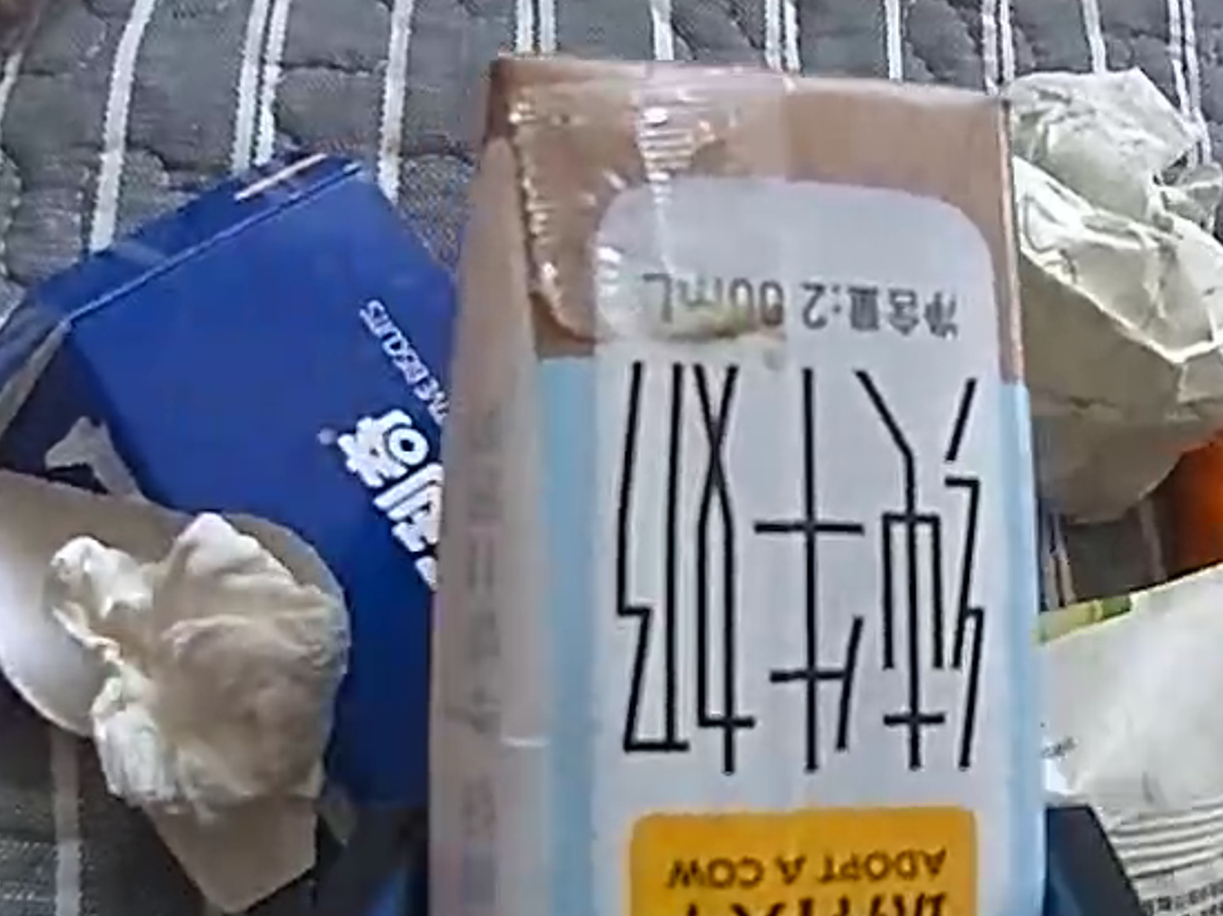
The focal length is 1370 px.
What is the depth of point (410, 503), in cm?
16.4
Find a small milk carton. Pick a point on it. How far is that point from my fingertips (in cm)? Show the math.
Where the fingertips would meet: at (719, 856), depth ≈ 13.1 cm
Small milk carton: at (739, 710), depth ≈ 10.1 cm
Ahead = object depth - fingertip depth = 10.1 - 13.1 = -3.0 cm
Right of the fingertips ≈ 0.2 cm
Down from the fingertips ≈ -1.9 cm
Total distance = √(ahead² + right² + down²) = √((-3.0)² + 0.2² + (-1.9)²) = 3.6 cm
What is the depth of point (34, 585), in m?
0.157
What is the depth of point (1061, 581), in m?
0.216
